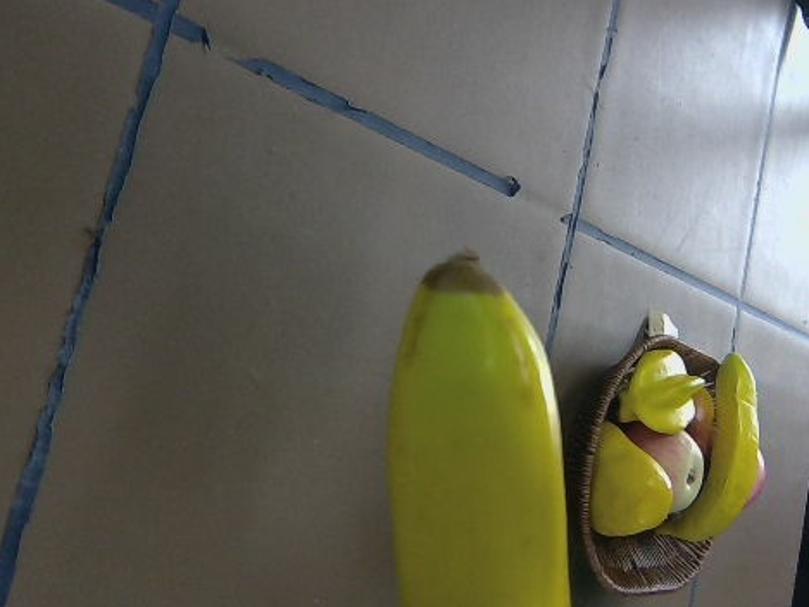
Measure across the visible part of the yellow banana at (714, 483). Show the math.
True size ≈ 16.2 cm
Edge pixels: (693, 540), (754, 382)
Size in the image = √((754 − 693)² + (540 − 382)²) = 169 px
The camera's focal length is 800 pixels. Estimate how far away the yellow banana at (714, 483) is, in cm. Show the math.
Distance = focal length × true size / size in the image = 800 × 16.2 / 169 = 76.7 cm
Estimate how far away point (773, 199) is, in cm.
103.1
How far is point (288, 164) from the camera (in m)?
0.450
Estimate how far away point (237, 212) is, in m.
0.425
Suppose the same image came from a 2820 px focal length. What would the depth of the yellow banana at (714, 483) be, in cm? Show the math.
Distance = focal length × true size / size in the image = 2820 × 16.2 / 169 = 270.3 cm
